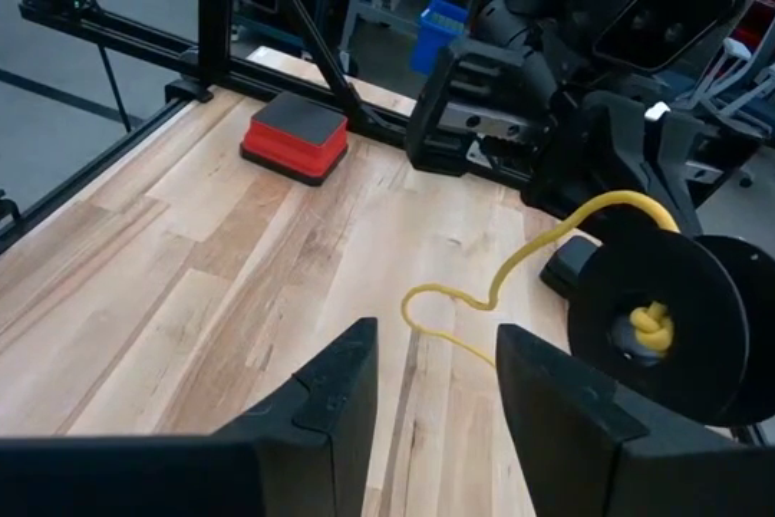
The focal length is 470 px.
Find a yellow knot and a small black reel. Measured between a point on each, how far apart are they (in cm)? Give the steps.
Yellow knot: at (655, 329), depth ≈ 14.6 cm
Small black reel: at (728, 375), depth ≈ 12.6 cm
Gap in the image plane ≈ 1.3 cm
Depth gap = 14.6 - 12.6 = 2.0 cm
Total distance = √(gap in the image plane² + depth gap²) = √(1.3² + 2.0²) = 2.4 cm
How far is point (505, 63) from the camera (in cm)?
18.0
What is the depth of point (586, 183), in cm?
20.6
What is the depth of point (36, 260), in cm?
39.5
